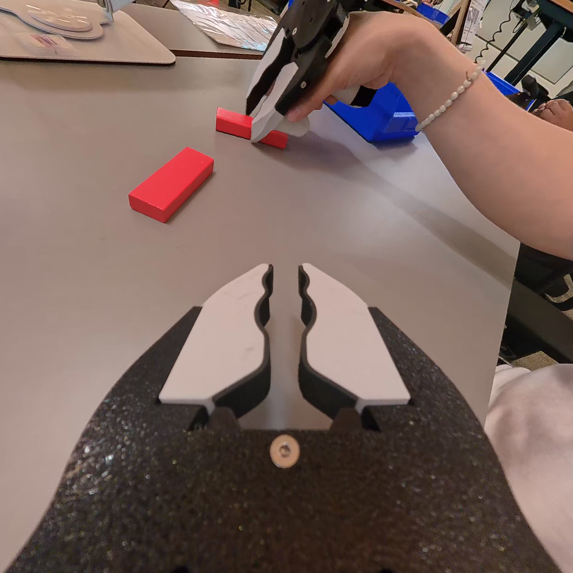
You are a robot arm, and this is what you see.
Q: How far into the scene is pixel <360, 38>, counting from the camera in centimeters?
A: 23.2
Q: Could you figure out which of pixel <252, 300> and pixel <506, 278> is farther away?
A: pixel <506, 278>
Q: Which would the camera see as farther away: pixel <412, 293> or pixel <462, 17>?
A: pixel <462, 17>
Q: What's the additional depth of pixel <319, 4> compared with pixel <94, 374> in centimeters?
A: 8.1
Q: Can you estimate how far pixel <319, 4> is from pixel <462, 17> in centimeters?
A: 103.5
